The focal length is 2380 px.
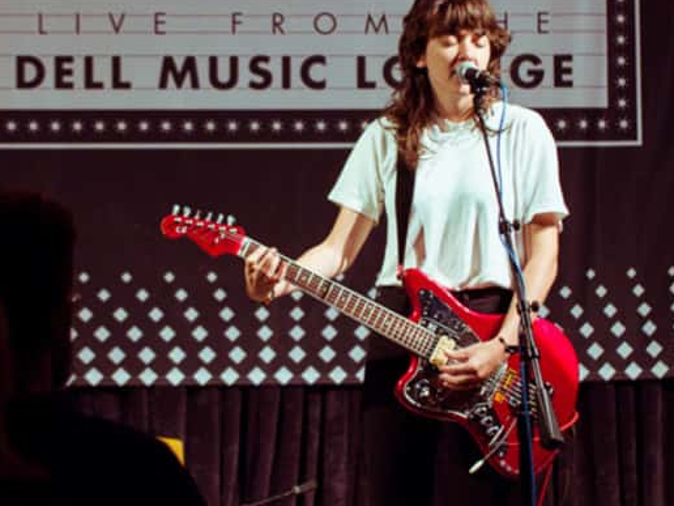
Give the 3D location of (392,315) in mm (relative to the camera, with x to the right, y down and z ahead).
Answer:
(147, 166, 6322)

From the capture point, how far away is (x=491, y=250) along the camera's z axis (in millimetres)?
6324

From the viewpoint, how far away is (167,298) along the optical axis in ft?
27.7

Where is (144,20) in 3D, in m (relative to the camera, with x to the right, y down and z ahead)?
(-0.70, -0.85, 8.65)

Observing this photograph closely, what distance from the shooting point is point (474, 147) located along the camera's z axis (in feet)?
21.2

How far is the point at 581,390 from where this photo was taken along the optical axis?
8758 millimetres

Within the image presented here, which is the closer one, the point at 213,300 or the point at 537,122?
the point at 537,122

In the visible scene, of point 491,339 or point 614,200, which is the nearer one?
point 491,339

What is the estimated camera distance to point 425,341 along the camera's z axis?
6258mm

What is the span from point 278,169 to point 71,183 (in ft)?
2.46

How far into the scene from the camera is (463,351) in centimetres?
627

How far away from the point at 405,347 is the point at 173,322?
2.29 meters

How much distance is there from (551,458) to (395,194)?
2.78ft

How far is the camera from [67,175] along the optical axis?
337 inches

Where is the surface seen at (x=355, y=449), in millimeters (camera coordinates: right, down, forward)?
(68, 708, 8610)

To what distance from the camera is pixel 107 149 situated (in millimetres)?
8580

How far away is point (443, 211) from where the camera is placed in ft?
21.0

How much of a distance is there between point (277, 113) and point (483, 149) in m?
2.25

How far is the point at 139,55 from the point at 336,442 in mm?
1572

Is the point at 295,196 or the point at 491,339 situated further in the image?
the point at 295,196

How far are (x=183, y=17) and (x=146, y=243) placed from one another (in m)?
0.85
